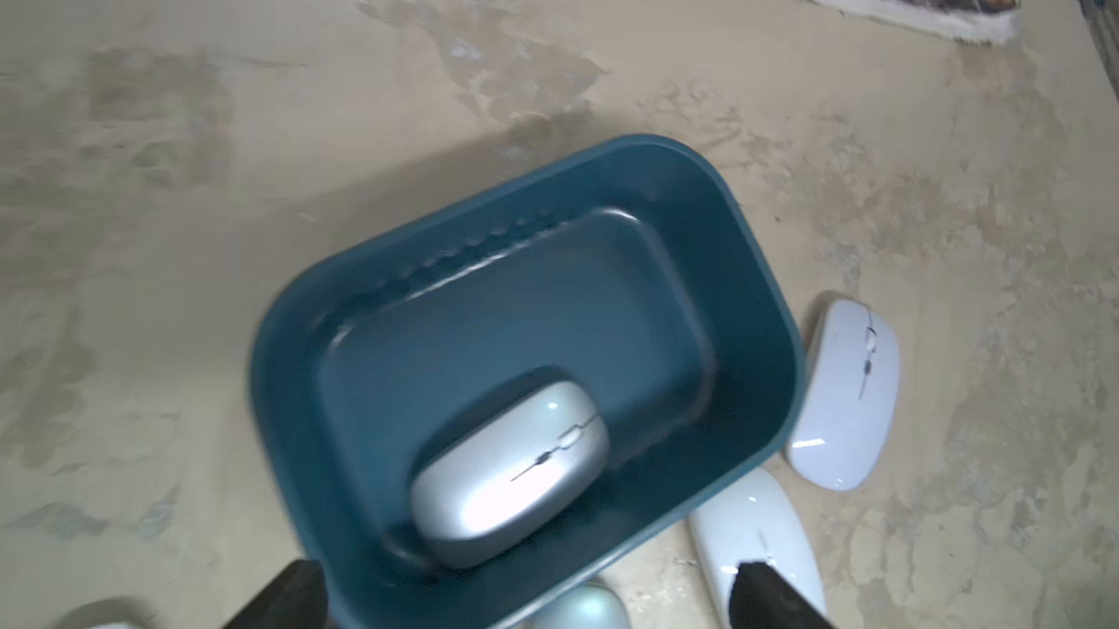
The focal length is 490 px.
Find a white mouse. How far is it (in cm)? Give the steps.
Location: (855, 357)
Edge pixels: (826, 487), (869, 310)
Apparent size = √((869 - 826)² + (487 - 310)²) = 182 px
Real size ≈ 11.1 cm
Depth = focal length × real size / apparent size = 490 × 11.1 / 182 = 29.9 cm
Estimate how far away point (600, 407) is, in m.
0.283
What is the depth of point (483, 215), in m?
0.240
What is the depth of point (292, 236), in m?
0.270
